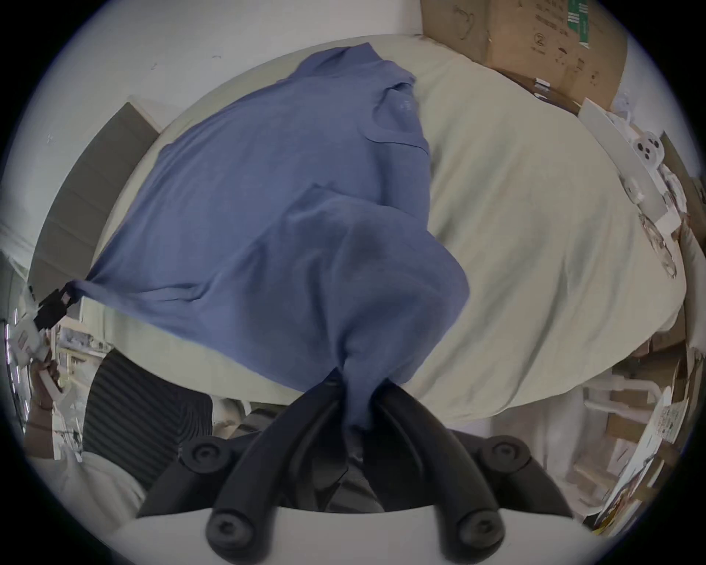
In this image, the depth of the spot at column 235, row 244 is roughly 16.2 cm.
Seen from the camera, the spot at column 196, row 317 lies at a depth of 15.2 cm.
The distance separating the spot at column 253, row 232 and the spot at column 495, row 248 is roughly 18.8 cm.
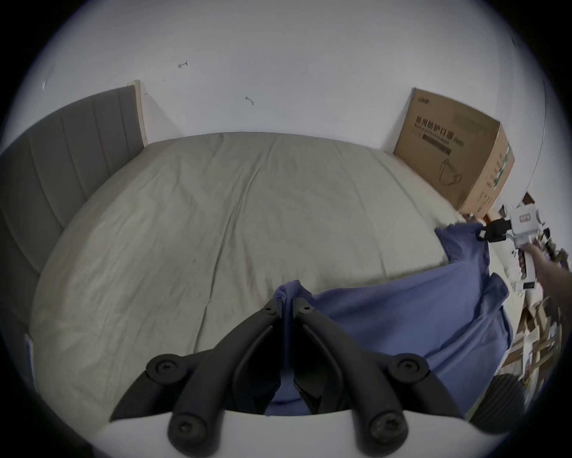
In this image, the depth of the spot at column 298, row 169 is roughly 46.4 cm.
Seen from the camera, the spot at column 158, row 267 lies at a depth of 19.9 cm.
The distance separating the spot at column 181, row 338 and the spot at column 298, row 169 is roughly 46.4 cm.
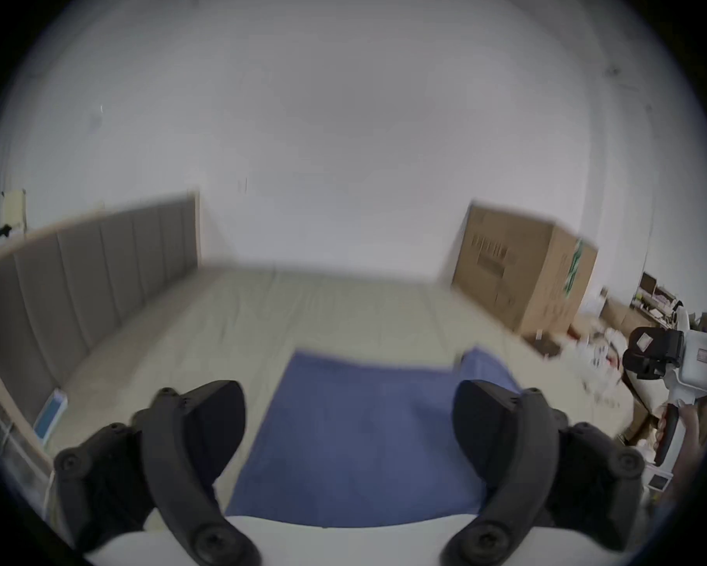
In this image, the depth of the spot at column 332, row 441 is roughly 34.0 cm.
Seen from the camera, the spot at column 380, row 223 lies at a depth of 114.9 cm.
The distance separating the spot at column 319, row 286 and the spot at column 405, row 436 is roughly 75.4 cm.
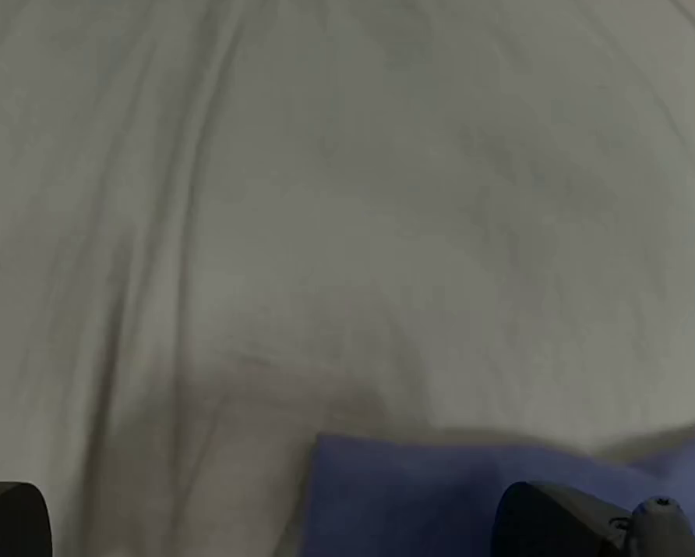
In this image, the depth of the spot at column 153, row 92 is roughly 17.1 cm.
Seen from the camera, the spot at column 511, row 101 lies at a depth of 19.9 cm.
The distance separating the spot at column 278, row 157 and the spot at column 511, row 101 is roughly 12.1 cm.
